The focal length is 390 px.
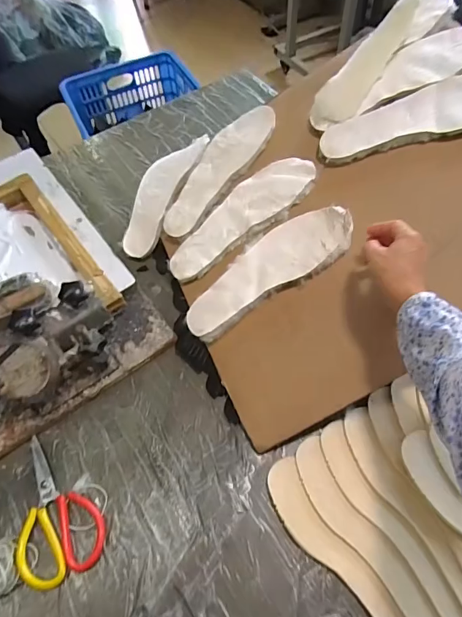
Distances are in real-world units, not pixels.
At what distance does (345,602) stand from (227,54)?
2747mm

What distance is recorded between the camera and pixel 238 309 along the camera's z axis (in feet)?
1.891

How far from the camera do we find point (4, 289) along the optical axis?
0.525 metres

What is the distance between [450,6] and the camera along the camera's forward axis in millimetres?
655

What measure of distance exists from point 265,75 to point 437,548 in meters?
2.436

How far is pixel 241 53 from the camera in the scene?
8.038 feet

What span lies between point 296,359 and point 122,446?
10.86 inches

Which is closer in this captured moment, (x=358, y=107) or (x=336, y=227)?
(x=336, y=227)

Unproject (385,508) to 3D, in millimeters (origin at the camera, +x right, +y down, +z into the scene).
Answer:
(186, 241, 444)

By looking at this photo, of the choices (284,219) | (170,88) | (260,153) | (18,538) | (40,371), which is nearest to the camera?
(40,371)

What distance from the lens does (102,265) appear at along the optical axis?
666 mm

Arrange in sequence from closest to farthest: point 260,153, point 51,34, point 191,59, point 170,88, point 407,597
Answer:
point 407,597 < point 260,153 < point 170,88 < point 51,34 < point 191,59

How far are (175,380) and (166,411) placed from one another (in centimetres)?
4.9

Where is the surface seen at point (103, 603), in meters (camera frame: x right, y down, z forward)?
(-0.150, 0.349, 0.432)

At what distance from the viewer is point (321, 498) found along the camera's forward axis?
46.2cm

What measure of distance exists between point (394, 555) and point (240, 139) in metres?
0.668

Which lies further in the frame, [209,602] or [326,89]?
[326,89]

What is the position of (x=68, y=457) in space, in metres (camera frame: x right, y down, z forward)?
(-0.227, 0.210, 0.535)

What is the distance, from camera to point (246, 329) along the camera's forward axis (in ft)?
1.906

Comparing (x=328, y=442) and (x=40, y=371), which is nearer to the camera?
(x=40, y=371)

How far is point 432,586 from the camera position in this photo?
397 mm

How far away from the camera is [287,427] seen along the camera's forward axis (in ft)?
1.693

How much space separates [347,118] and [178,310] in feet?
1.333
